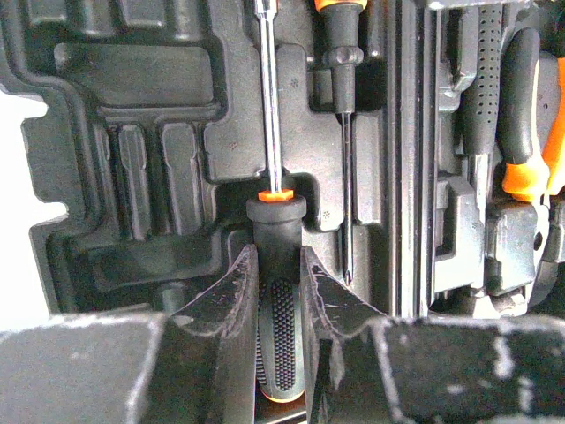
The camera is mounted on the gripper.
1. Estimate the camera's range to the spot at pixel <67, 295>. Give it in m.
0.120
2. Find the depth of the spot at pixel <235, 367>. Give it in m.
0.051
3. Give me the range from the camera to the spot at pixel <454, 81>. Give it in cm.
16.8
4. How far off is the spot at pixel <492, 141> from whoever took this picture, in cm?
18.3
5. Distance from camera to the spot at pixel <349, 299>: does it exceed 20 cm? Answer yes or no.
No.
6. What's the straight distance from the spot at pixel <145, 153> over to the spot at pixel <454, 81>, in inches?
5.8
